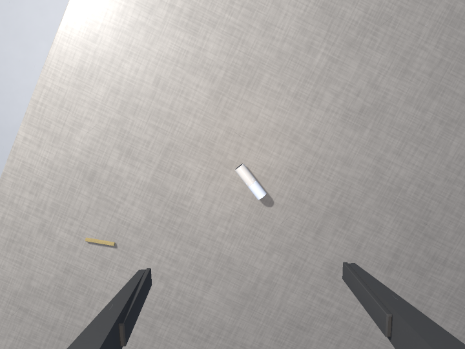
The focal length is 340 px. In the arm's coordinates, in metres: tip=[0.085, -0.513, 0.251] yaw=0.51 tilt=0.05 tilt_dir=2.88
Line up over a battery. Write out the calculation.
Battery: at (250, 181)
Spot straight below the gripper: (239, 181)
Error right in the image: about 0.014 m
Error up in the image: about 0.002 m
Image right, in the arm's axes = (cos(yaw), sin(yaw)) = (cos(0.51), sin(0.51)) = (0.873, 0.488)
Image up, in the arm's axes = (-sin(yaw), cos(yaw)) = (-0.488, 0.873)
Move = error right * image right + error up * image up = 0.014 * (0.873, 0.488) + 0.002 * (-0.488, 0.873) = (0.011, 0.009) m
Target = tip + move = (0.085, -0.513) + (0.011, 0.009) = (0.096, -0.504) m
Distance to move = sqrt(0.011^2 + 0.009^2) = 0.014 m
Lined up already (within 0.02 m)? 0.014 < 0.02, so yes
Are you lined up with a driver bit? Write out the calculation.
Driver bit: at (100, 242)
Spot straight below the gripper: (239, 181)
Error right in the image: about -0.189 m
Error up in the image: about -0.076 m
Image right, in the arm's axes = (cos(yaw), sin(yaw)) = (cos(0.51), sin(0.51)) = (0.873, 0.488)
Image up, in the arm's axes = (-sin(yaw), cos(yaw)) = (-0.488, 0.873)
Move = error right * image right + error up * image up = -0.189 * (0.873, 0.488) + (-0.076) * (-0.488, 0.873) = (-0.128, -0.159) m
Target = tip + move = (0.085, -0.513) + (-0.128, -0.159) = (-0.043, -0.672) m
Distance to move = sqrt((-0.128)^2 + (-0.159)^2) = 0.204 m
Lined up (within 0.02 m)? 0.204 >= 0.02, so no
